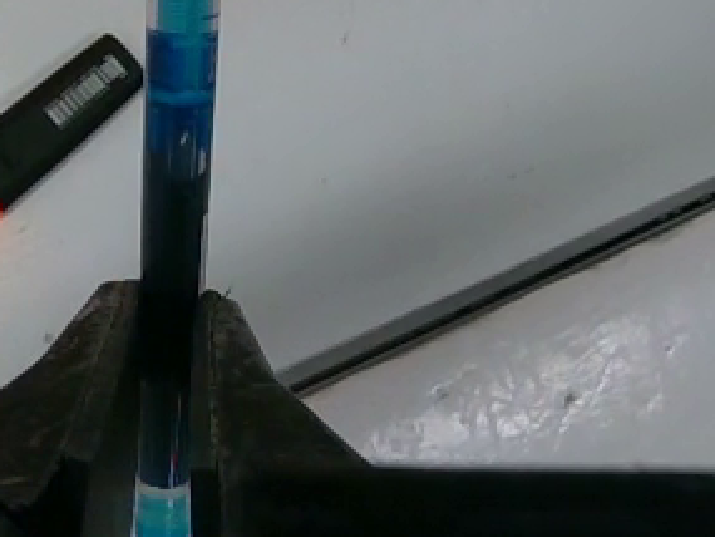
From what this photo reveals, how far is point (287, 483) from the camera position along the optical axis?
0.035 metres

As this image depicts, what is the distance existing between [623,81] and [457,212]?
92 millimetres

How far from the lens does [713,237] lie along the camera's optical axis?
43.5cm

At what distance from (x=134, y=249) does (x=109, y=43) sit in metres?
0.076

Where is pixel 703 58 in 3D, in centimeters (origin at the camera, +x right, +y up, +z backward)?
(14.5, 9.0, -43.8)

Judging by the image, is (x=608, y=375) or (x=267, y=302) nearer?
(x=267, y=302)

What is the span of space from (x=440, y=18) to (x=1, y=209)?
0.188 meters

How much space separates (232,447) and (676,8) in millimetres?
396

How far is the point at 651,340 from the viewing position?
42.6cm

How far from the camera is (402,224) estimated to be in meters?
0.395

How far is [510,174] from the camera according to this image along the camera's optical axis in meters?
0.410

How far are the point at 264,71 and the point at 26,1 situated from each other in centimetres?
9.4

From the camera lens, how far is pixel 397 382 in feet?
1.279

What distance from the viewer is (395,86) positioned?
0.393m

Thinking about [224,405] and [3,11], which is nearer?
[224,405]

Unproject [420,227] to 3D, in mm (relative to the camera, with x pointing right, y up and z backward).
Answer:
(24, 17, -398)

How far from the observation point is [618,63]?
1.394ft

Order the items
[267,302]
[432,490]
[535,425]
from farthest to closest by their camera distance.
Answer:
[535,425] → [267,302] → [432,490]

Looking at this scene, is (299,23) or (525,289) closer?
(299,23)

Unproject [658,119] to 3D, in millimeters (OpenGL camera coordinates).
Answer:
(124, 63, -432)

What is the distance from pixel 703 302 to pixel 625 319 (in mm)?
37

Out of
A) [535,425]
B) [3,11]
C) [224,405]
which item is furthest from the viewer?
[535,425]

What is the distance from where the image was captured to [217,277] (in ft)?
1.219
